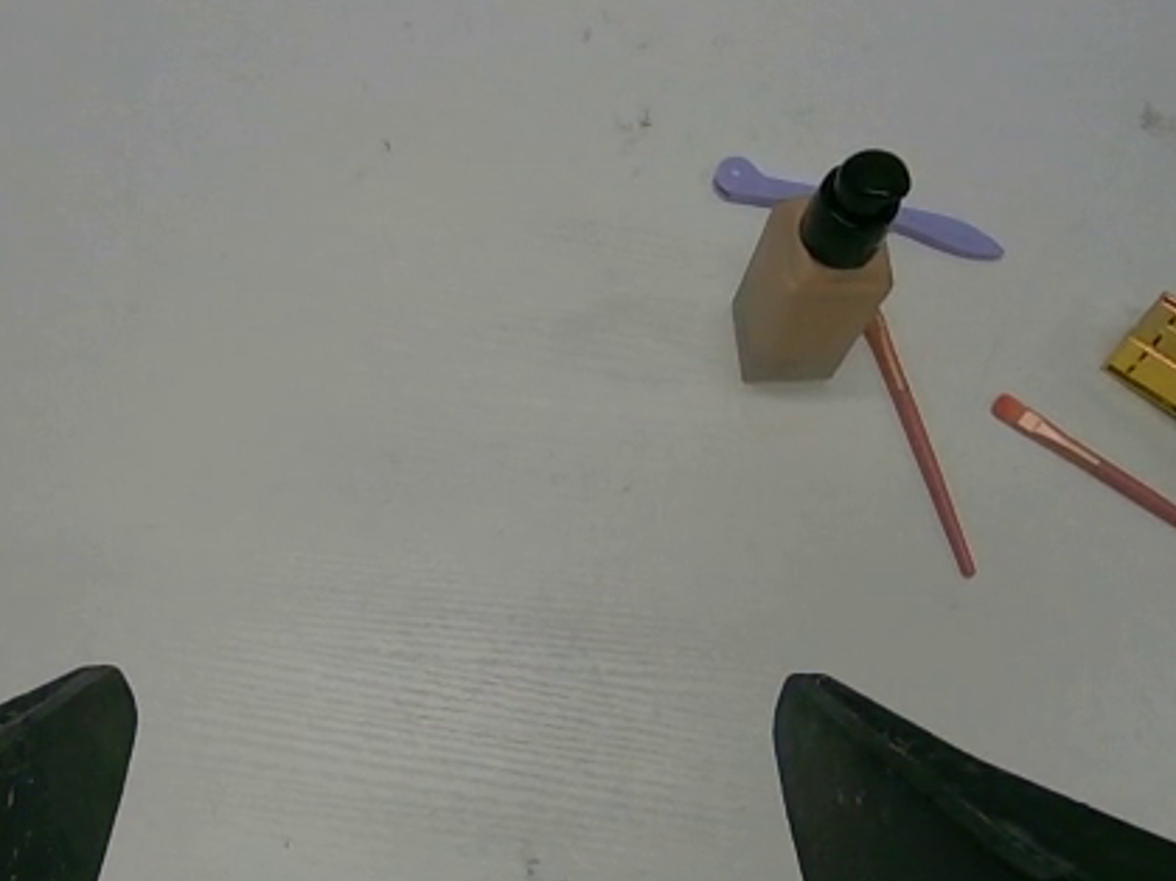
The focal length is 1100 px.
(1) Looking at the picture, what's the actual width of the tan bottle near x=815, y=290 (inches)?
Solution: 1.6 in.
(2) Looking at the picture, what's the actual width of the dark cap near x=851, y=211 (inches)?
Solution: 0.8 in.
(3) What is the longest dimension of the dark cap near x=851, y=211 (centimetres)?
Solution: 3.2 cm.
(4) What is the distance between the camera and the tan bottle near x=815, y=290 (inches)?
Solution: 12.3 in.
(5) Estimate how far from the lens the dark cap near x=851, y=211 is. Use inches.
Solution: 11.3 in.
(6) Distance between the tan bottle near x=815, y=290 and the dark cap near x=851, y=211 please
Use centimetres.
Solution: 2.9 cm.
